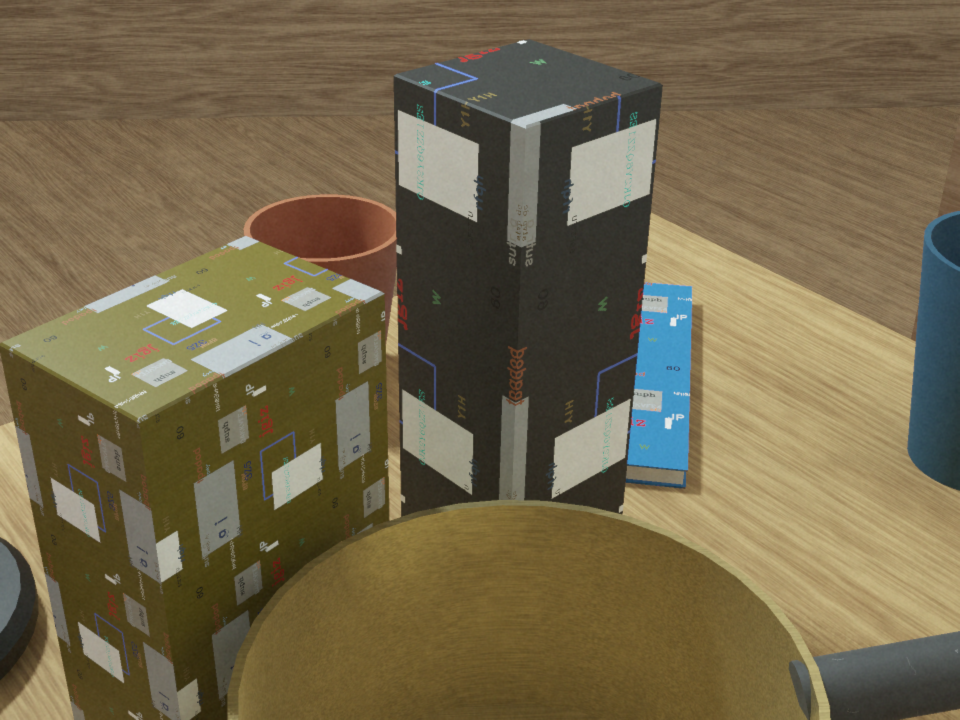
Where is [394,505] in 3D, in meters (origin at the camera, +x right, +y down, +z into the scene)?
(-0.039, 0.067, 0.593)

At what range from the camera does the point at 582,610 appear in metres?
0.457

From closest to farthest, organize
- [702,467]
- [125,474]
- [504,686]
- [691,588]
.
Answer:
1. [125,474]
2. [691,588]
3. [504,686]
4. [702,467]

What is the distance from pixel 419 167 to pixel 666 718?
0.708 feet

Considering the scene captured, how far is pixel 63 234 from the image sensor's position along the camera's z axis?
9.749 ft

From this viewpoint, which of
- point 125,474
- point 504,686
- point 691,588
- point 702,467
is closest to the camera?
point 125,474

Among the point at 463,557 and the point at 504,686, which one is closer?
the point at 463,557

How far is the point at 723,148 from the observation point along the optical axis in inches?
138.11

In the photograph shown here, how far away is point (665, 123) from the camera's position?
3.666m

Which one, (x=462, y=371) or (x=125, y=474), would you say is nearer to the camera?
(x=125, y=474)

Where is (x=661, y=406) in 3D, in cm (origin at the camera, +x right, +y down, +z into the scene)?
(9.2, 2.3, 64.9)

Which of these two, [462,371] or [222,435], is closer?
[222,435]

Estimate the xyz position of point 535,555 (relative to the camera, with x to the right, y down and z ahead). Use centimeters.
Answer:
(1.9, 6.8, 44.9)

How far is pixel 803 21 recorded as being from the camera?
3.654 meters

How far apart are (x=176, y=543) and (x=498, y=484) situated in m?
0.150

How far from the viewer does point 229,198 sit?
316.3 centimetres

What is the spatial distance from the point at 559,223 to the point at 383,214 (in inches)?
9.52

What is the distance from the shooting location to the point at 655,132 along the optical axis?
461 mm

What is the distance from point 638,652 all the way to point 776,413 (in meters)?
0.245

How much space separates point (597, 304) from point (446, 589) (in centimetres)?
11.8

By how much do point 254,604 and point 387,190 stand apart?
2.854m

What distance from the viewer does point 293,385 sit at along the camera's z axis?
0.396 m

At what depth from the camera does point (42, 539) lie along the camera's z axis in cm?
42.0
